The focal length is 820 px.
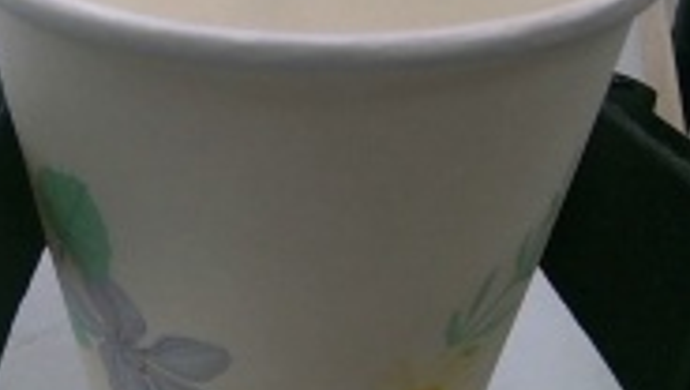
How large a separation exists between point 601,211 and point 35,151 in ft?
0.191

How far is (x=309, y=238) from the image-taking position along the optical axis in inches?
2.61

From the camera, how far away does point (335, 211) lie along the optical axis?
65 mm

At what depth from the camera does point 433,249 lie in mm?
71

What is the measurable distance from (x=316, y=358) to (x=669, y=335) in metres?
0.033

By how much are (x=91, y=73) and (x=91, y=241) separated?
0.021 metres

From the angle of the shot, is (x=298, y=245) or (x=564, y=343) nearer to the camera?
(x=298, y=245)

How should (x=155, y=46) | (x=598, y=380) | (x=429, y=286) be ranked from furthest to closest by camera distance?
1. (x=598, y=380)
2. (x=429, y=286)
3. (x=155, y=46)

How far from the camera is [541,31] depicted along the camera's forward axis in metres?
0.058

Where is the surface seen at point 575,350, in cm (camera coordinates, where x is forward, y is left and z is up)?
(17.8, -4.5, -3.1)

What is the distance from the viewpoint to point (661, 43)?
24.4 cm

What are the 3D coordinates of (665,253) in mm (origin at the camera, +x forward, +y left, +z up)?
(82, -29, -5)

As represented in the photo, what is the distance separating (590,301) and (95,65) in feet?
0.199

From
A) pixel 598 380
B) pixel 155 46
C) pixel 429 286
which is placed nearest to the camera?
pixel 155 46

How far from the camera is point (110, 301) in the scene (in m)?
0.078

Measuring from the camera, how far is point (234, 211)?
64mm

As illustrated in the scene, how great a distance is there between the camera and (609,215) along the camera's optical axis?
0.090 m

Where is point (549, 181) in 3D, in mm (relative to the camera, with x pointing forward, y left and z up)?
(75, -17, 1)

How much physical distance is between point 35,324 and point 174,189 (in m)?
0.110

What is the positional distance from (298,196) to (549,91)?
0.021 m

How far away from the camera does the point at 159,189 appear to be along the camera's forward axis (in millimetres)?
64

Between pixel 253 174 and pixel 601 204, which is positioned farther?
pixel 601 204
